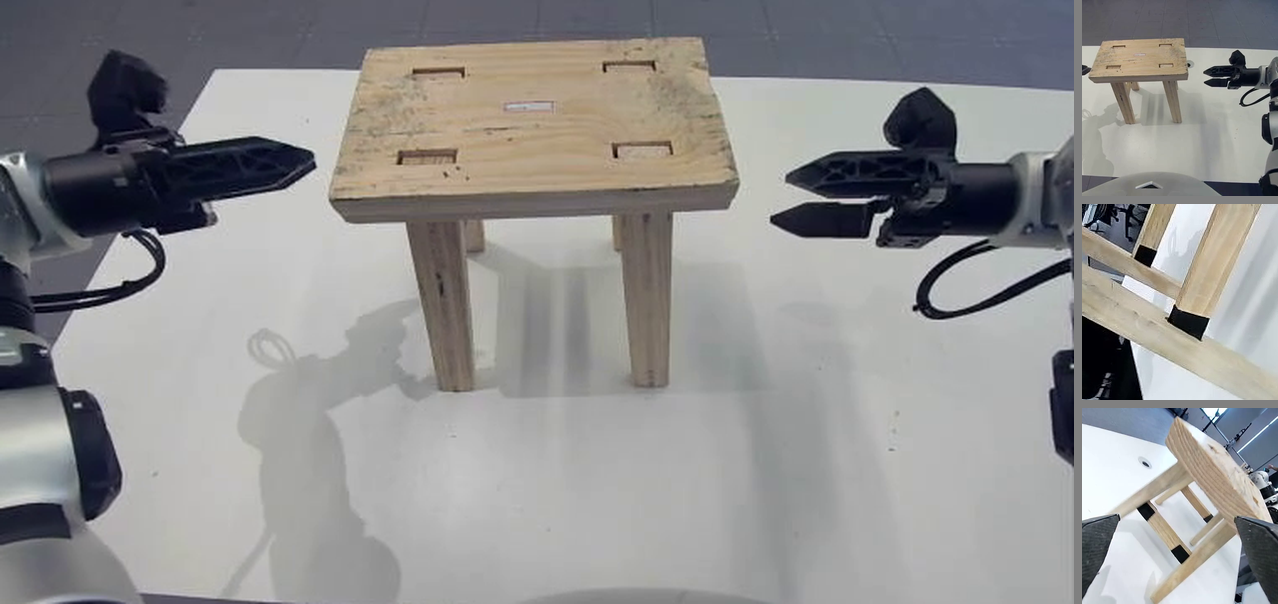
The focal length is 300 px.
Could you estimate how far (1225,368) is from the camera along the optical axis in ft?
0.67

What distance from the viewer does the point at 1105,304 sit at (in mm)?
175

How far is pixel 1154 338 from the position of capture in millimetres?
186

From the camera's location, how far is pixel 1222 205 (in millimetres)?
171

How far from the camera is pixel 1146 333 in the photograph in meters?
0.18

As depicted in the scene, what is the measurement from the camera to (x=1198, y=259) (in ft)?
0.58

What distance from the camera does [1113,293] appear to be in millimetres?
176

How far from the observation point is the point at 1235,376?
209 millimetres
